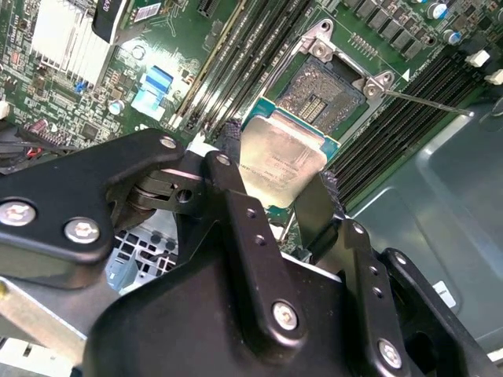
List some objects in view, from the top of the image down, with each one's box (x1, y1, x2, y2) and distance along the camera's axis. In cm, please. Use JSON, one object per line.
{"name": "silver heatsink", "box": [31, 0, 112, 86], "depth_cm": 19.8}
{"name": "green motherboard", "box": [0, 0, 503, 200], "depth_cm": 21.2}
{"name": "cylindrical capacitor", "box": [443, 29, 461, 45], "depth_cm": 19.1}
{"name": "metal CPU socket", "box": [277, 57, 365, 134], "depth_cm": 21.9}
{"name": "cylindrical capacitor", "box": [108, 100, 124, 115], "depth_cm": 23.1}
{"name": "cylindrical capacitor", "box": [28, 119, 49, 134], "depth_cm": 24.0}

